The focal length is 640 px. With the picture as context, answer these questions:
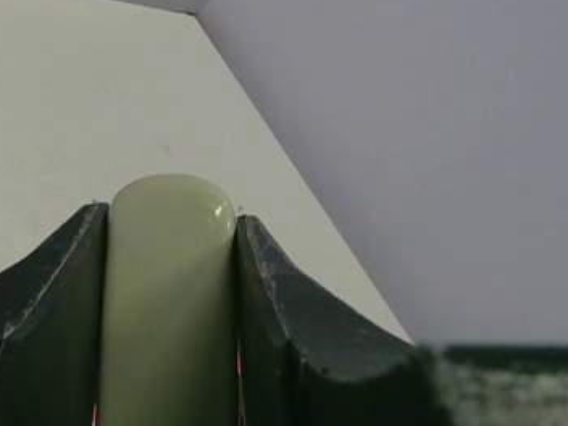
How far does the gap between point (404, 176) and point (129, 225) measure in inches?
29.15

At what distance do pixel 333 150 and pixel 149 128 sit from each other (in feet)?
0.962

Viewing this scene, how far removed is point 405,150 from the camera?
83.8cm

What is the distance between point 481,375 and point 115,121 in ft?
2.154

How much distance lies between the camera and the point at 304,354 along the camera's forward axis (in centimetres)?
7.1

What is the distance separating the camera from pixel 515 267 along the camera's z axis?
31.17 inches

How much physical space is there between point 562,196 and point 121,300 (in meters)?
0.716

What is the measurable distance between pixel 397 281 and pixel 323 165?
0.600 ft

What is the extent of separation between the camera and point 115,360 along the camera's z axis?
0.120 metres

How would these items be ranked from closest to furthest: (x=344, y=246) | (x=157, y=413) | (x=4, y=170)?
(x=157, y=413) → (x=4, y=170) → (x=344, y=246)

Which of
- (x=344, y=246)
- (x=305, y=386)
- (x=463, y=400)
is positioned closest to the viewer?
(x=463, y=400)

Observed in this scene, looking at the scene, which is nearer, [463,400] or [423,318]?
[463,400]

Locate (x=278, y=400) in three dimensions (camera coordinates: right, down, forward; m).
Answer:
(-0.001, 0.021, 0.073)

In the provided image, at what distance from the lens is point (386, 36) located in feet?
2.724

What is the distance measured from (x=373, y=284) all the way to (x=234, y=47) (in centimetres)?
40.3

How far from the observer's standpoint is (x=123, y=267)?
126 millimetres

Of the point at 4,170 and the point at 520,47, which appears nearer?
the point at 4,170

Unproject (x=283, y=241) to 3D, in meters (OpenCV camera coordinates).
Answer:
(-0.003, 0.031, 0.747)

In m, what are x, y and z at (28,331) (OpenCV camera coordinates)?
(-0.032, 0.015, 0.078)

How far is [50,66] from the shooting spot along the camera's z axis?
0.629 metres

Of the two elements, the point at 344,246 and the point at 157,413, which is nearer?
the point at 157,413

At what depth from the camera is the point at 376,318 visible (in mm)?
797

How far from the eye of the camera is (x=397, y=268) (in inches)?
34.07
